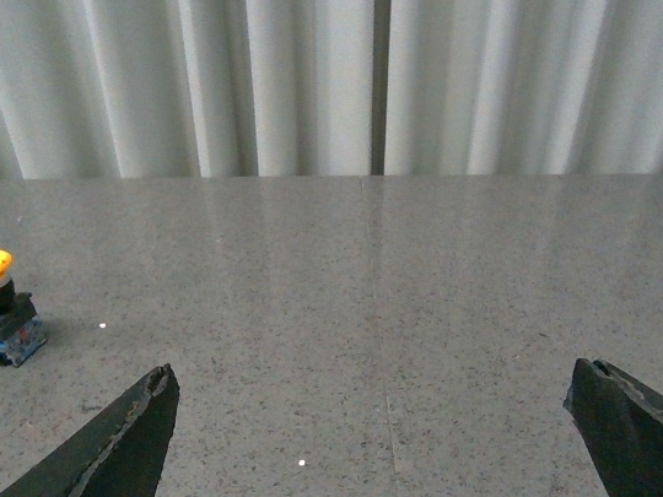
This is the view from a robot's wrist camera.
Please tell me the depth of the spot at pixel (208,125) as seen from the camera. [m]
Roughly 0.672 m from the viewpoint.
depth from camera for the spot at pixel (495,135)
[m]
About 0.681 m from the camera.
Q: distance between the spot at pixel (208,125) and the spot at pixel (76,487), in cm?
Around 65.5 cm, point to point.
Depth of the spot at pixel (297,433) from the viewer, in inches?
Close to 11.4 in.
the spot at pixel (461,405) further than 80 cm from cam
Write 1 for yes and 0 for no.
0
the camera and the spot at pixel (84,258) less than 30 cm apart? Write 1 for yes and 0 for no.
0
